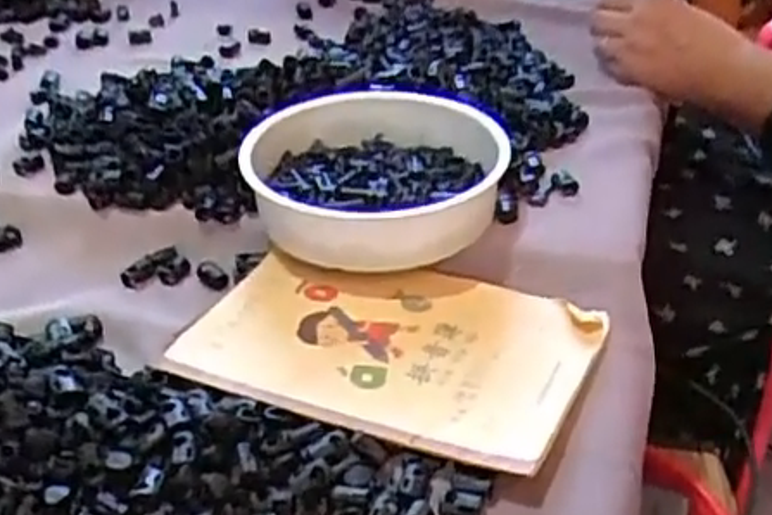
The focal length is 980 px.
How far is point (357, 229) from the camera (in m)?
0.600
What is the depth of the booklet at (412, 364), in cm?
53.4
